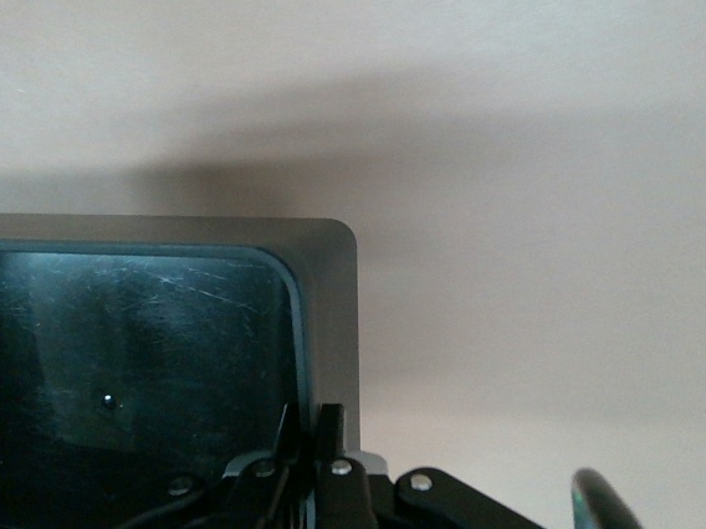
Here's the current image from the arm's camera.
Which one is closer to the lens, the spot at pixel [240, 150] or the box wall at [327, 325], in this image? It looks like the box wall at [327, 325] is nearer.
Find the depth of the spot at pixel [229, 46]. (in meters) Roughly 0.348 m from the viewpoint.
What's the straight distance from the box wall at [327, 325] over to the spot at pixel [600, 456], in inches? Just about 15.6 in.
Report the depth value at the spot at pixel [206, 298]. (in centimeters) 24.6 cm from the camera.
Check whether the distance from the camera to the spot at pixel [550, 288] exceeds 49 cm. No.
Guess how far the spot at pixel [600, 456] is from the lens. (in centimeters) The camera is 44.6 cm from the spot at pixel [600, 456].
